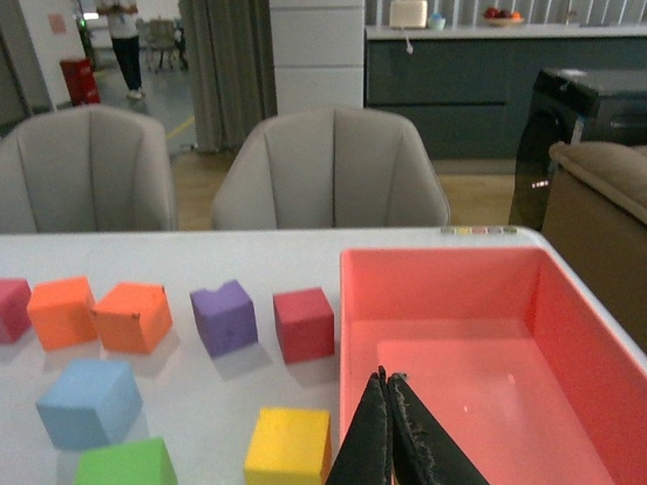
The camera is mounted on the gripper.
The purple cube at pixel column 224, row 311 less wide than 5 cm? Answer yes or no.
no
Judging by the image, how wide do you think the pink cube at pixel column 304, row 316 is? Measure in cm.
Something like 6.2 cm.
